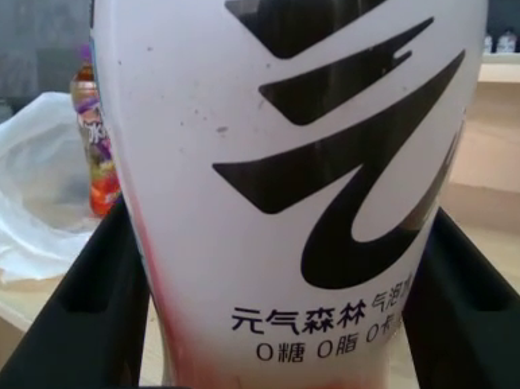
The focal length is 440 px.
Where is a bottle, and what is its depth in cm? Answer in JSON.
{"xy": [280, 226], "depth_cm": 6.9}
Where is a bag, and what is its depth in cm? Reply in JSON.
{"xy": [22, 164], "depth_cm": 59.2}
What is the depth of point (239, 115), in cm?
6.1
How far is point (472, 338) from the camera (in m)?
0.075
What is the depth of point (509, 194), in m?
0.598
